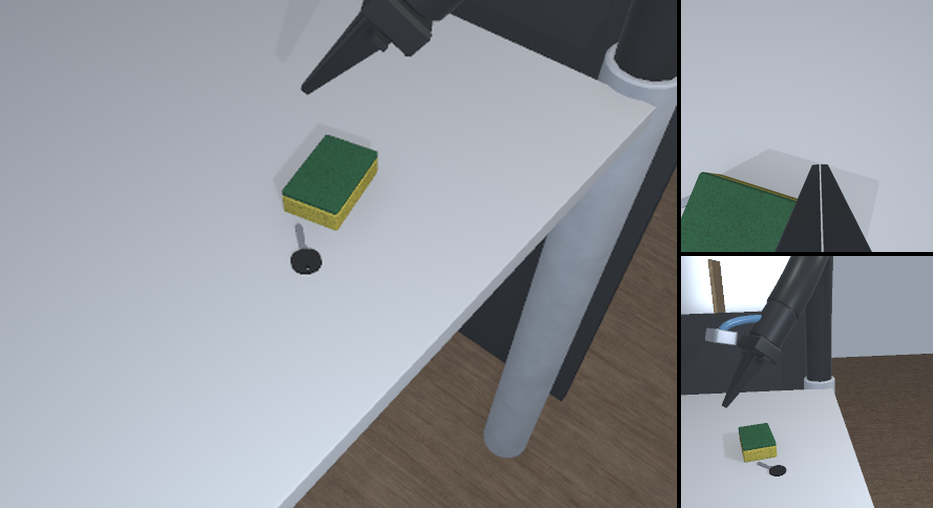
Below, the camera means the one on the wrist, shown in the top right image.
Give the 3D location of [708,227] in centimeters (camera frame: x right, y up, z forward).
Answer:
(-6.5, -6.8, 15.7)

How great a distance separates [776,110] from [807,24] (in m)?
0.09

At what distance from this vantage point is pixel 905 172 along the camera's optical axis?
176mm

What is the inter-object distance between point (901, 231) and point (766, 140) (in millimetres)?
127

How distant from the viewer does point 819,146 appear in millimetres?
190

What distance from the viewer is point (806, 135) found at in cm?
19.4

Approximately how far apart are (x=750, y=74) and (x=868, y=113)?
0.11 meters

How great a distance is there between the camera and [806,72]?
0.690 ft

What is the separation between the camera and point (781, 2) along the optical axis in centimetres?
23.5

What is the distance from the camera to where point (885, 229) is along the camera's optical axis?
0.17 m

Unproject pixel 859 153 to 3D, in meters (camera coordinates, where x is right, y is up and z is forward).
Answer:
(0.043, -0.022, 0.184)

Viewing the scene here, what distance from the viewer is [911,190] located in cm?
17.2

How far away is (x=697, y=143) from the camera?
205mm

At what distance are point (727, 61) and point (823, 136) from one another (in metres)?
0.12

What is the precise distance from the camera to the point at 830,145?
0.19 m

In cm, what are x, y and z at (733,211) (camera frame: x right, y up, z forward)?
(-4.9, -5.8, 15.7)
